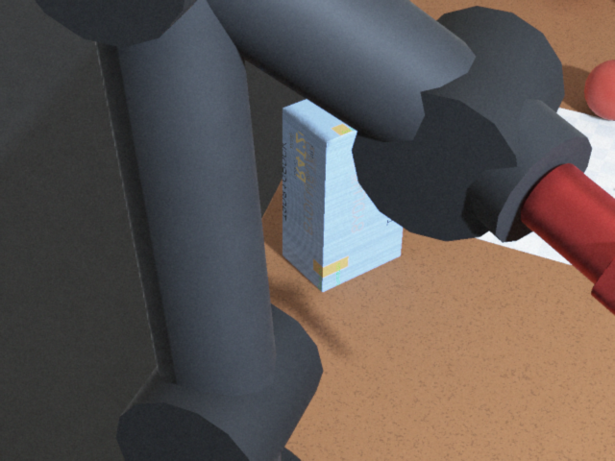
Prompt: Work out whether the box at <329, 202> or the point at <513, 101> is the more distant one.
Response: the box at <329, 202>

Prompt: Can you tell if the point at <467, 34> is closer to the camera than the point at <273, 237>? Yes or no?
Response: yes

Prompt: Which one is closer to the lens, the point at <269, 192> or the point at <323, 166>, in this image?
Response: the point at <323, 166>

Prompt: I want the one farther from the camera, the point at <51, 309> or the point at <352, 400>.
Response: the point at <51, 309>

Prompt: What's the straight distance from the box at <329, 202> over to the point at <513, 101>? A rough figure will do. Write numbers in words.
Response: thirty-seven centimetres

